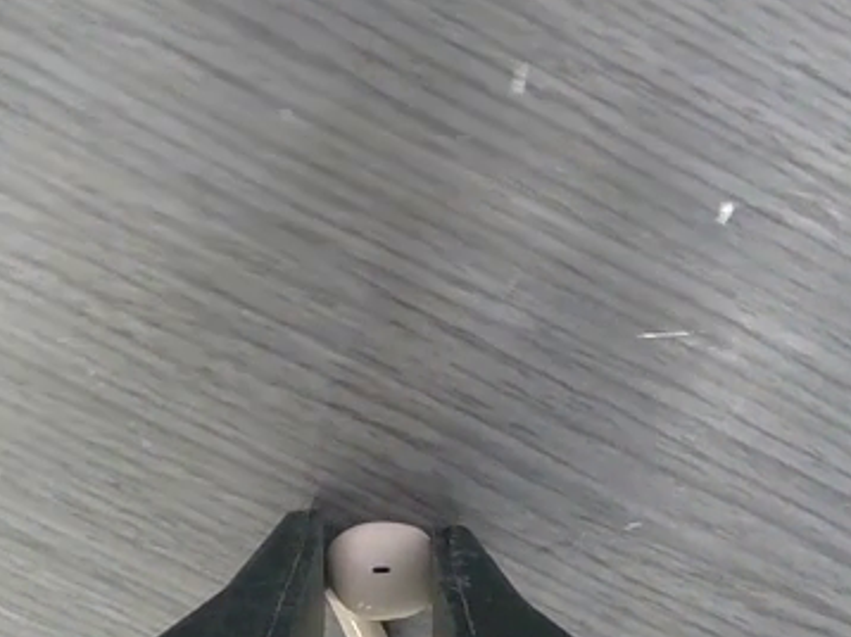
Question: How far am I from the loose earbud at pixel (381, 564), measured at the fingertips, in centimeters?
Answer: Roughly 0.5 cm.

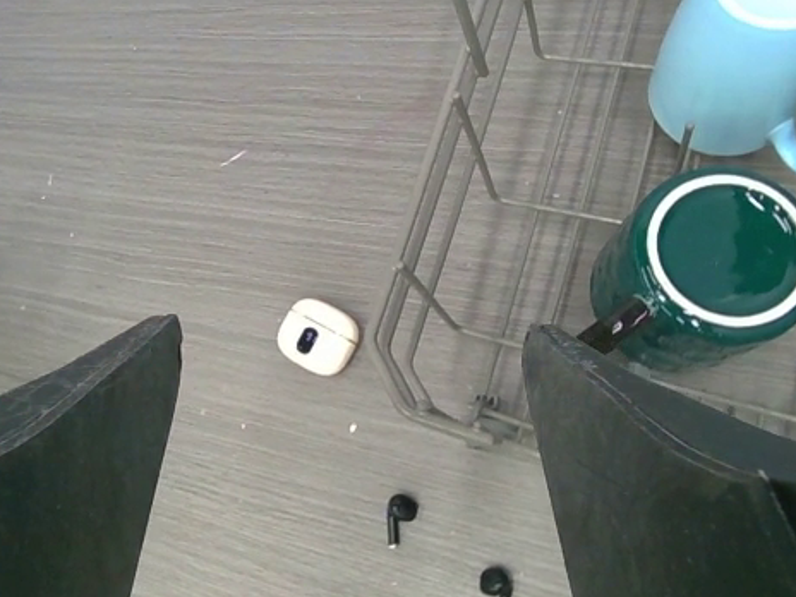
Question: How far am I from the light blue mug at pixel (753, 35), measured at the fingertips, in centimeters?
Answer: Roughly 26.9 cm.

